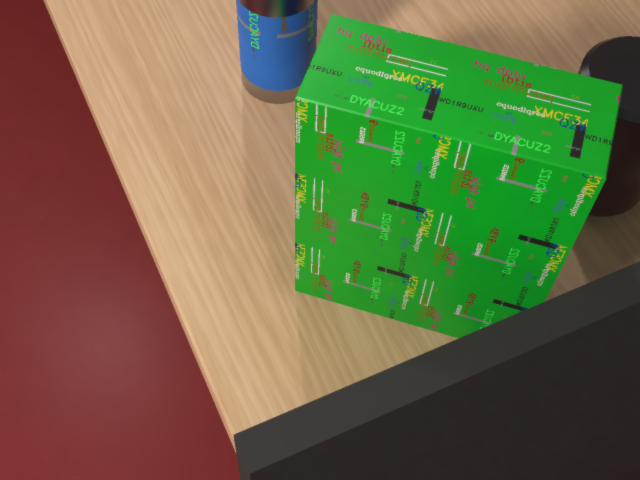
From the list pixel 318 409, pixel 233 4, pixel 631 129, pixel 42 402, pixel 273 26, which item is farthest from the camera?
pixel 42 402

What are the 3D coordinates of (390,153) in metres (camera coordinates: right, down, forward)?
(0.035, -0.043, 0.452)

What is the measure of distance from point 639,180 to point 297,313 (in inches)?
9.66

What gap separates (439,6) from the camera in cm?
75.0

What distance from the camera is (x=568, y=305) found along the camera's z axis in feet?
1.50

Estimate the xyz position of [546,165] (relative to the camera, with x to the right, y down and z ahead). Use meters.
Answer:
(0.106, -0.035, 0.423)

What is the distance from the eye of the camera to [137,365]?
1.30 metres

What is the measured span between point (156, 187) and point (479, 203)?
271mm

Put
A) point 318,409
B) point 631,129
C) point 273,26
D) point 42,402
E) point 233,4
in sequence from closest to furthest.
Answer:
point 318,409, point 631,129, point 273,26, point 233,4, point 42,402

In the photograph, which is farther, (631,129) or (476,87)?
(631,129)

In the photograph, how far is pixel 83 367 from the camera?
1.30 m

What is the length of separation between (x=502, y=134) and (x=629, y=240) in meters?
0.25

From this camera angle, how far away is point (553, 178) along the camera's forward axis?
0.43m

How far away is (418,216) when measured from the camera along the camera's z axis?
19.25 inches

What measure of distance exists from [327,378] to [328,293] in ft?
0.18

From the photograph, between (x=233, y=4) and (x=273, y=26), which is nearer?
(x=273, y=26)

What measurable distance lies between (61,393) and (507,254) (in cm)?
93.9

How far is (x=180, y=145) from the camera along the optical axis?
0.67 metres

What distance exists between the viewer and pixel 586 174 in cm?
41.9

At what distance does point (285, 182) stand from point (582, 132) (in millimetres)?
267

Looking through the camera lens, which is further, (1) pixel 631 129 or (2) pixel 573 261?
(2) pixel 573 261

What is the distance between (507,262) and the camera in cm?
49.9

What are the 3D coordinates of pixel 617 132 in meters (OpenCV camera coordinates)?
(0.185, -0.067, 0.563)
